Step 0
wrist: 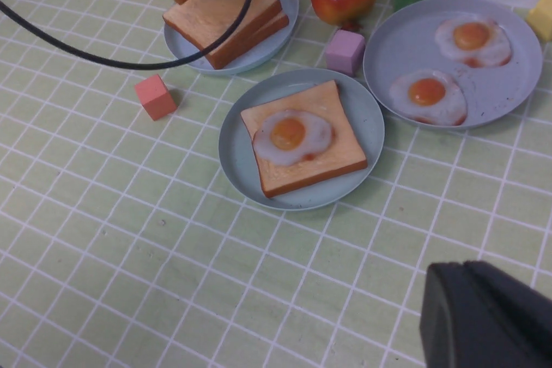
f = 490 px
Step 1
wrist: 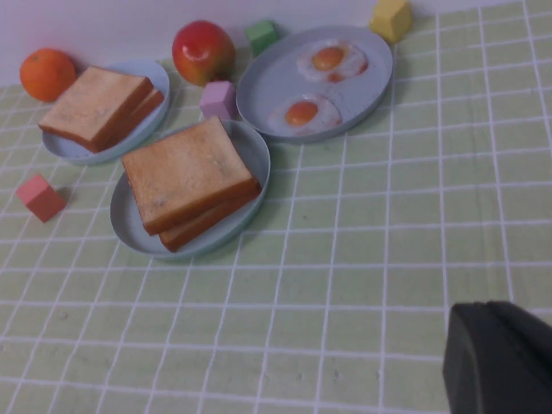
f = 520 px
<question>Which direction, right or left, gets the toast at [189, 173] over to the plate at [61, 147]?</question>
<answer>left</answer>
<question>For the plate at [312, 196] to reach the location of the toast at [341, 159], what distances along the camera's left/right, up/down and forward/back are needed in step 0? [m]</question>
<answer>right 0.030 metres / up 0.040 metres / back 0.008 metres</answer>
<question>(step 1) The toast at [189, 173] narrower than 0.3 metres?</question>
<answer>yes</answer>
